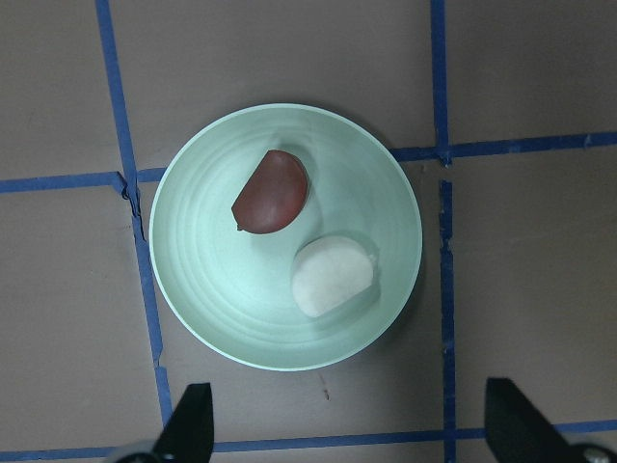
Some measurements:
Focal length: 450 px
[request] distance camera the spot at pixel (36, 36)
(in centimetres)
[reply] ~32.8 cm
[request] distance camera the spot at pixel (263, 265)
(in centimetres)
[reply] ~35.3 cm
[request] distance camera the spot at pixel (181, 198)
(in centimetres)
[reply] ~33.3 cm
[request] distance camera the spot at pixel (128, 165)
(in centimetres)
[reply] ~34.6 cm
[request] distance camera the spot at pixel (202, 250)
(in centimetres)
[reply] ~34.8 cm
